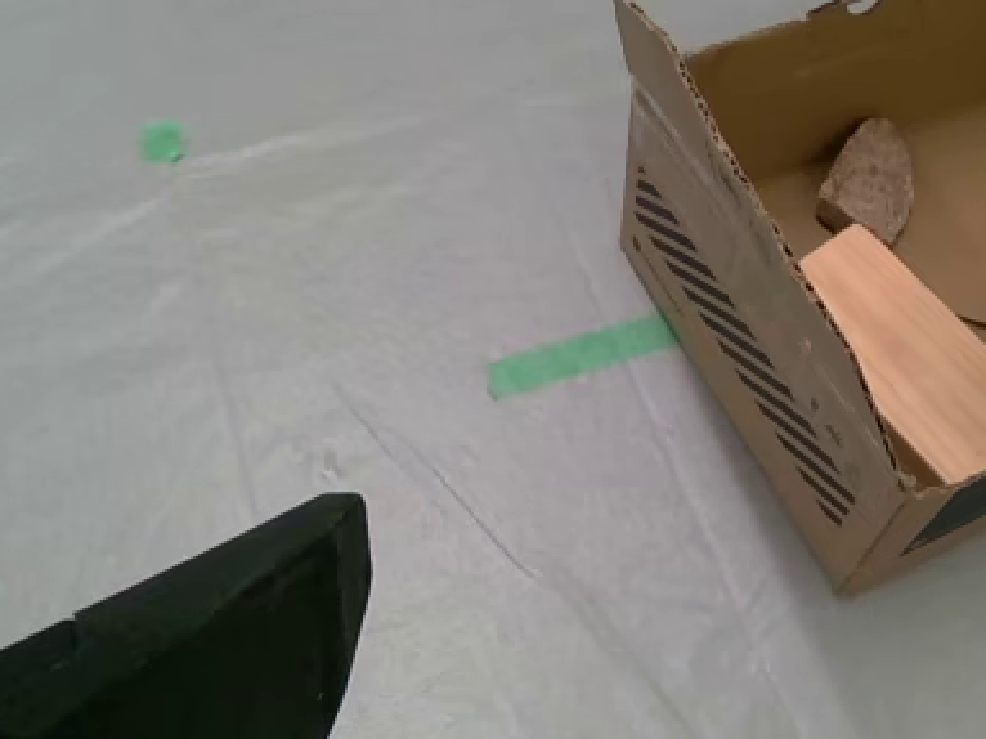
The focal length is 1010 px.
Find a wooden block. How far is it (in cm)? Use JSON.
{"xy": [868, 184], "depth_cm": 47.1}
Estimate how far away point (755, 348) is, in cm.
36.5
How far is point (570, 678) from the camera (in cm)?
37.9
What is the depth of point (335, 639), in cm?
9.6
